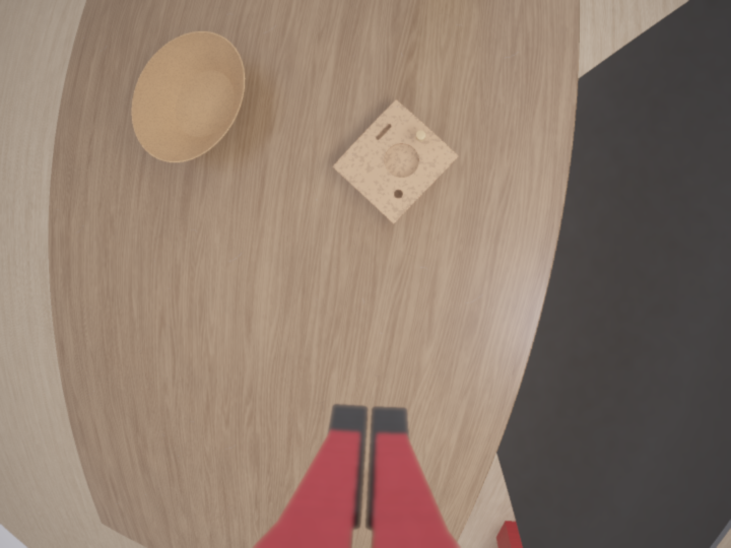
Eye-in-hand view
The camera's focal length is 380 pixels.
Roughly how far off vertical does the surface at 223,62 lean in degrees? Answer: 39
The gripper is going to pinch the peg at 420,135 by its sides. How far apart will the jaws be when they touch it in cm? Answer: 1.0
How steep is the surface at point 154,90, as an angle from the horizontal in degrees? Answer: 53
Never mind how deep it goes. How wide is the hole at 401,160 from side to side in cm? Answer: 3.8
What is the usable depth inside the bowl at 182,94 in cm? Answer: 4.8
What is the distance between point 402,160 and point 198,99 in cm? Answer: 27.1
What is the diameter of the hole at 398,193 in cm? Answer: 1.0
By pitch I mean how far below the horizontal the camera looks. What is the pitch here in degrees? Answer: 77
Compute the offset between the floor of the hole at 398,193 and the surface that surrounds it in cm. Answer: 1.1
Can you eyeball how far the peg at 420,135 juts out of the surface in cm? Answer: 1.4
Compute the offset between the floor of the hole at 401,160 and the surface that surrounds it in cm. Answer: 0.6
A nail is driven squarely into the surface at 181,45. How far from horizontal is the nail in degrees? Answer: 32
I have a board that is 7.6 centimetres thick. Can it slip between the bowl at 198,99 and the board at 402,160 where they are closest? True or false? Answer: True
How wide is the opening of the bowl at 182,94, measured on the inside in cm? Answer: 15.9
